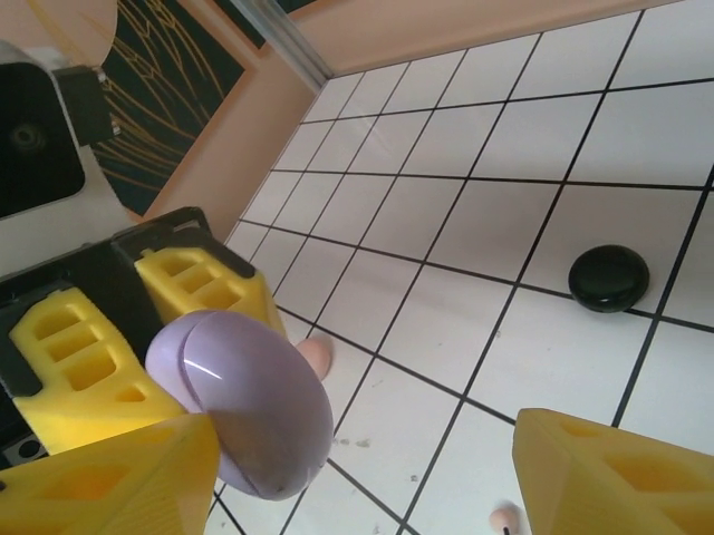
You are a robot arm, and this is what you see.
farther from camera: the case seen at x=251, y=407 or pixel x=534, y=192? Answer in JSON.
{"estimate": "pixel x=534, y=192"}
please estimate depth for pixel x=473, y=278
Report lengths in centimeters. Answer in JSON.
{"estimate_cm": 38}
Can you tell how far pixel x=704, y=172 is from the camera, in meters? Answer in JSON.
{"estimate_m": 0.31}
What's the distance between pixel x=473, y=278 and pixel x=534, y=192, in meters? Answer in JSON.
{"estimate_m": 0.09}
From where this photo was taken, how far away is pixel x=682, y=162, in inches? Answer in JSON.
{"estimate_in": 13}
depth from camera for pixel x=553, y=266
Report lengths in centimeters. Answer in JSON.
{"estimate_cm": 34}
